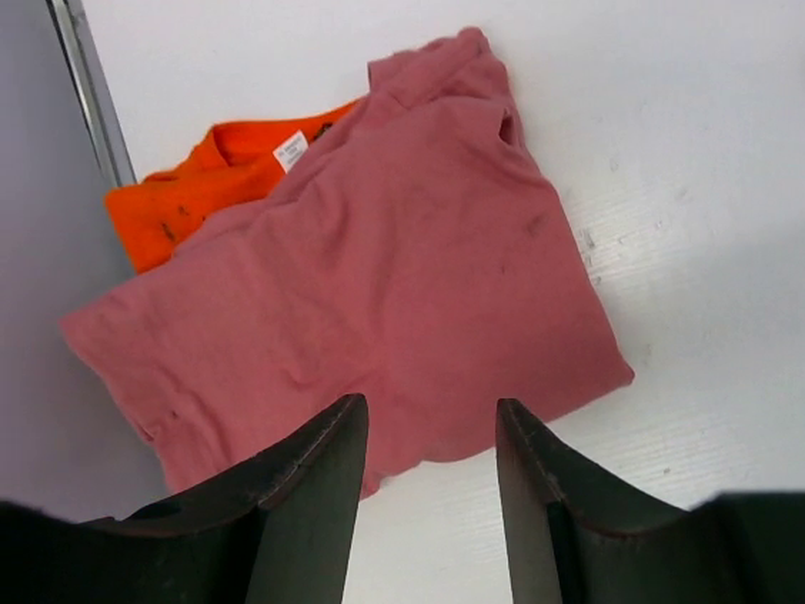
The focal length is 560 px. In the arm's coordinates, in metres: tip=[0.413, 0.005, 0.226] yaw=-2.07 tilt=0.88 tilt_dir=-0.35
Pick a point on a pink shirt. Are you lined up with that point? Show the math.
Pink shirt: at (371, 279)
Going straight down, the gripper lands at: (495, 370)
Offset right in the image ≈ -0.072 m
Offset up in the image ≈ 0.053 m
Image right, in the arm's axes = (cos(yaw), sin(yaw)) = (cos(-2.07), sin(-2.07)) = (-0.479, -0.878)
Image up, in the arm's axes = (-sin(yaw), cos(yaw)) = (0.878, -0.479)
Move = offset right × image right + offset up × image up = -0.072 × (-0.479, -0.878) + 0.053 × (0.878, -0.479) = (0.081, 0.038) m
Target = tip + move = (0.413, 0.005) + (0.081, 0.038) = (0.494, 0.043) m
Distance to move = √(0.081² + 0.038²) = 0.089 m
Lined up (within 0.02 m)? 0.089 ≥ 0.02, so no
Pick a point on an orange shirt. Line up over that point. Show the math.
Orange shirt: at (214, 172)
Going straight down, the gripper lands at: (495, 370)
Offset right in the image ≈ -0.182 m
Offset up in the image ≈ 0.125 m
Image right, in the arm's axes = (cos(yaw), sin(yaw)) = (cos(-2.07), sin(-2.07)) = (-0.479, -0.878)
Image up, in the arm's axes = (-sin(yaw), cos(yaw)) = (0.878, -0.479)
Move = offset right × image right + offset up × image up = -0.182 × (-0.479, -0.878) + 0.125 × (0.878, -0.479) = (0.197, 0.100) m
Target = tip + move = (0.413, 0.005) + (0.197, 0.100) = (0.610, 0.105) m
Distance to move = √(0.197² + 0.100²) = 0.221 m
Already lined up (within 0.02 m)? 0.221 ≥ 0.02, so no
